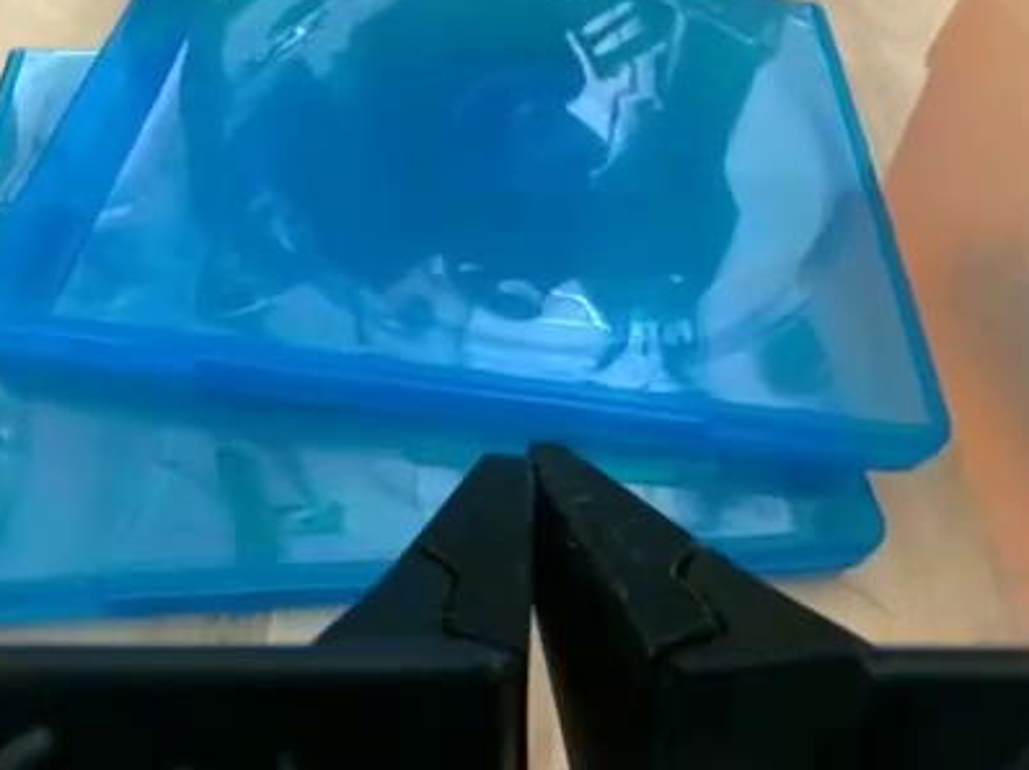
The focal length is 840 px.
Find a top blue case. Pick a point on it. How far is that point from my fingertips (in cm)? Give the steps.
Where the fingertips would meet: pixel (530, 474), depth ~ 10.9 cm
Top blue case: pixel (445, 187), depth ~ 17.3 cm
Ahead = object depth - fingertip depth = 17.3 - 10.9 = 6.4 cm
Right of the fingertips ~ -1.1 cm
Down from the fingertips ~ -4.8 cm
Distance = sqrt(ahead**2 + right**2 + down**2) = sqrt(6.4**2 + (-1.1)**2 + (-4.8)**2) = 8.1 cm
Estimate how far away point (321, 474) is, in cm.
14.5
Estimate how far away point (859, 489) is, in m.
0.154
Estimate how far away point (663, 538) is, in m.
0.077
